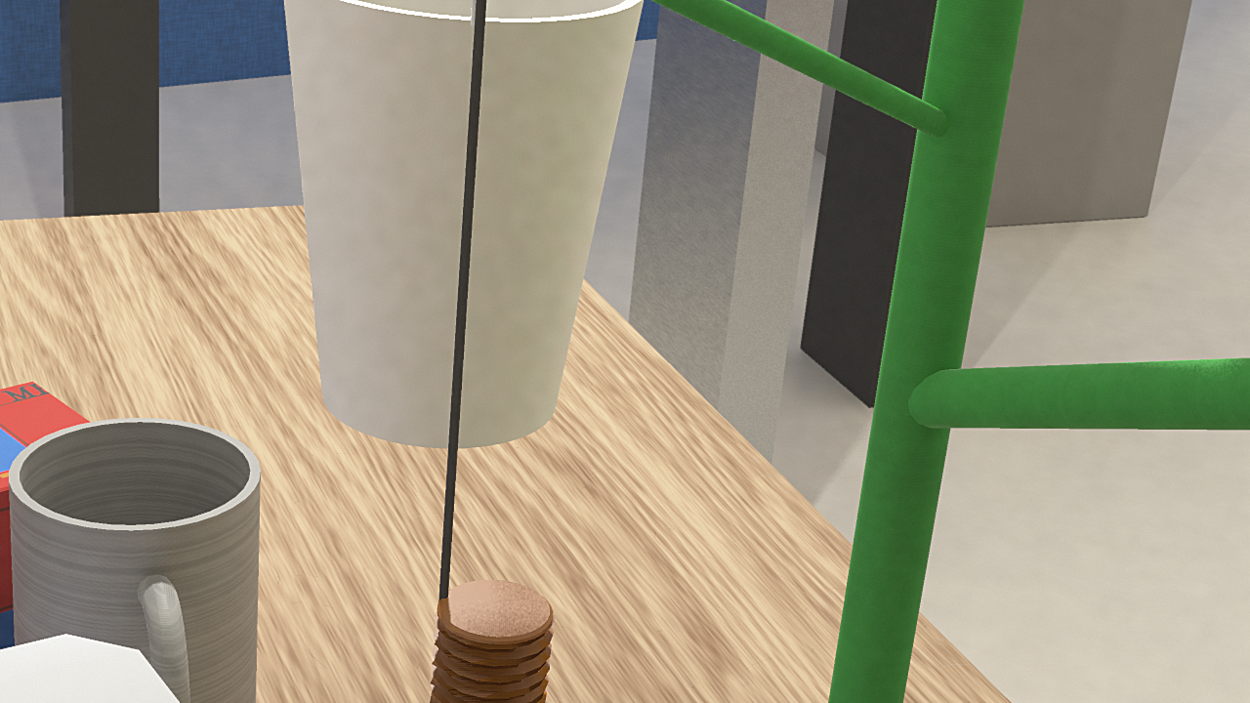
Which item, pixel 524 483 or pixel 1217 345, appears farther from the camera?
pixel 1217 345

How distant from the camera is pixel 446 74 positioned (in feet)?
1.448

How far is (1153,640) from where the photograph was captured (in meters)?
2.033

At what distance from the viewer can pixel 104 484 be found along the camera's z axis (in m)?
0.616

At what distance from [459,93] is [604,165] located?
53 millimetres

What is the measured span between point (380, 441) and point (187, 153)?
7.919ft

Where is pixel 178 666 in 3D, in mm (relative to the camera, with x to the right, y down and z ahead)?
(-120, 85, 537)

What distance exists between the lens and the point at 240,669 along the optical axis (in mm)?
595

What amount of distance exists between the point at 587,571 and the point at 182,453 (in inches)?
7.68

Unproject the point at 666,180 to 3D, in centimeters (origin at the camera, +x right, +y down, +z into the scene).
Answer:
(4.2, -17.3, 200.8)

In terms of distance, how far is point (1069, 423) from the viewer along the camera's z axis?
0.364 meters

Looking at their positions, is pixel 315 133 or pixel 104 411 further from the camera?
pixel 104 411

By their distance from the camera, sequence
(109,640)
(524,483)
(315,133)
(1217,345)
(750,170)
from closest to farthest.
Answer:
(315,133) → (109,640) → (524,483) → (750,170) → (1217,345)

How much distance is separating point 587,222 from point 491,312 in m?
0.033

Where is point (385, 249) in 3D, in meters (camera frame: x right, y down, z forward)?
(-0.056, -0.024, 0.466)

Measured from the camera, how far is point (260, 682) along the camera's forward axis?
26.39 inches

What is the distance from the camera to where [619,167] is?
10.805ft

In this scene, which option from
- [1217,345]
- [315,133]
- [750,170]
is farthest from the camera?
[1217,345]

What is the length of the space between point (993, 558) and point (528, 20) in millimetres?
1801

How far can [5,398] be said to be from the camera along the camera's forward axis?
67.0 cm

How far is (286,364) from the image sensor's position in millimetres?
906

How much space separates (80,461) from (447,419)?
17.4 cm

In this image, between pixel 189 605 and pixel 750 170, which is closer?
pixel 189 605
